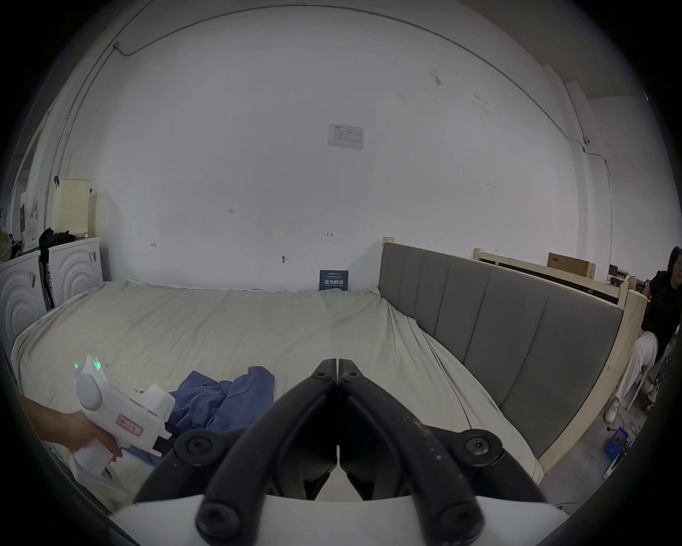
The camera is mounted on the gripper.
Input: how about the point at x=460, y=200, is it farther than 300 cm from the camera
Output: no
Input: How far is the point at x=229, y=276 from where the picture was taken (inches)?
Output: 45.2 in
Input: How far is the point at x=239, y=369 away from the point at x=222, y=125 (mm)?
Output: 1390 mm
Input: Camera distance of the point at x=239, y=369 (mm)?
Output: 442 mm
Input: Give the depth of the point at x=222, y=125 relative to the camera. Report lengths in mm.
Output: 919 mm
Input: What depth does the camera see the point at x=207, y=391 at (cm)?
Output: 33.7 cm
